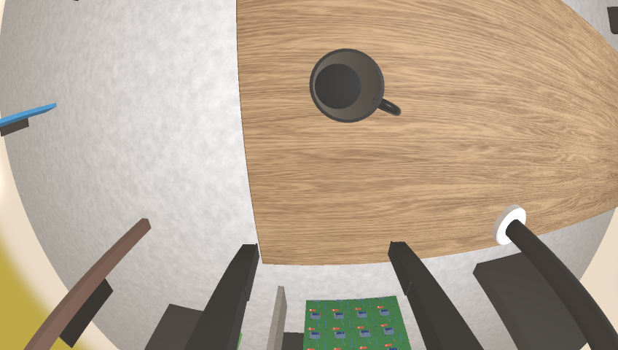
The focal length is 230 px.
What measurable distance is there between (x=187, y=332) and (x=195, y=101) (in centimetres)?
176.3

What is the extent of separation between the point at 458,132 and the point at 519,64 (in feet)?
0.620

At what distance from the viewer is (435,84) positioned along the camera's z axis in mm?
279

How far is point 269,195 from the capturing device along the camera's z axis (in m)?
0.352

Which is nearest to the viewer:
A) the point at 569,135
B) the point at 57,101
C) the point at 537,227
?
the point at 569,135

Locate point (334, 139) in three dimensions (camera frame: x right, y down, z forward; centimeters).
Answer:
(3.5, -4.9, 31.7)

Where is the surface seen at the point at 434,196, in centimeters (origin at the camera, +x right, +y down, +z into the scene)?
(20.6, 3.5, 34.2)

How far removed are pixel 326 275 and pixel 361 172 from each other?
1.253 meters

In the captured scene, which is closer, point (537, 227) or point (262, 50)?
point (262, 50)

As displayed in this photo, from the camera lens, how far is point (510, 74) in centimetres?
25.8

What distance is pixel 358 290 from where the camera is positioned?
145.4 centimetres

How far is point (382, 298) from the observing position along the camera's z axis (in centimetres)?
146.1

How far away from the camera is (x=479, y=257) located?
1341 mm

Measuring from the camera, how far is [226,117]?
3.486 ft

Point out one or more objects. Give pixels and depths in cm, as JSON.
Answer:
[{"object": "mug", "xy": [349, 87], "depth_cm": 28.6}]

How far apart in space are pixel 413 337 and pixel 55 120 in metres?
3.832

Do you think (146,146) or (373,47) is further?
(146,146)

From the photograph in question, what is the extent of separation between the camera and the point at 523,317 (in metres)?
0.802
